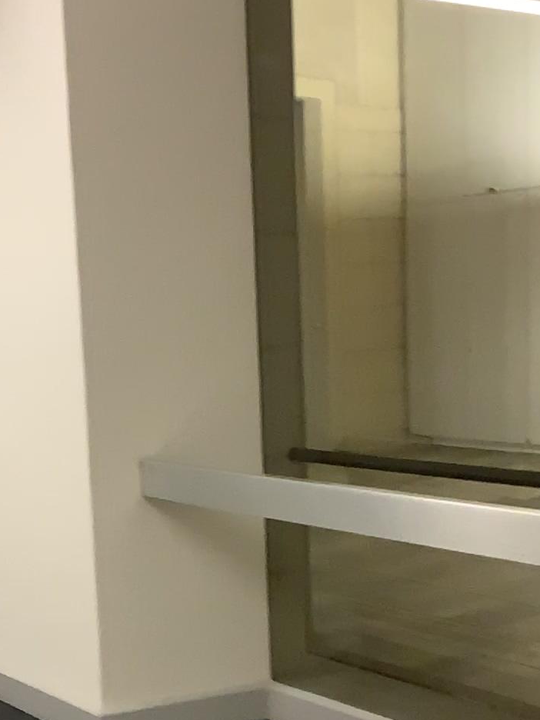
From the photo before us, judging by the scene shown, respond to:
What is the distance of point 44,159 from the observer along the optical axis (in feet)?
13.2

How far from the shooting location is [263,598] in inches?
170

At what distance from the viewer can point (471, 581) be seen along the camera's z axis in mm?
4407

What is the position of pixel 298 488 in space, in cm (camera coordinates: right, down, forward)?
(8, 36, 345)

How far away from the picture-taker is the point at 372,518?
3.26m

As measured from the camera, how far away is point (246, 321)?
4.19m

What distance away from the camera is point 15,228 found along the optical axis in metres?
4.22

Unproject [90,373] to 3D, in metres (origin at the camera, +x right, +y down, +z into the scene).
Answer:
(-0.59, 0.04, 4.00)

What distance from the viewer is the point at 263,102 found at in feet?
13.7

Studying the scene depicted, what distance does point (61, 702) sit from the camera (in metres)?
4.22

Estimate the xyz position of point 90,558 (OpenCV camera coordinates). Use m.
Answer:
(-0.60, 0.66, 4.00)

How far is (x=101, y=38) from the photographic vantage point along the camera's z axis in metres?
3.96
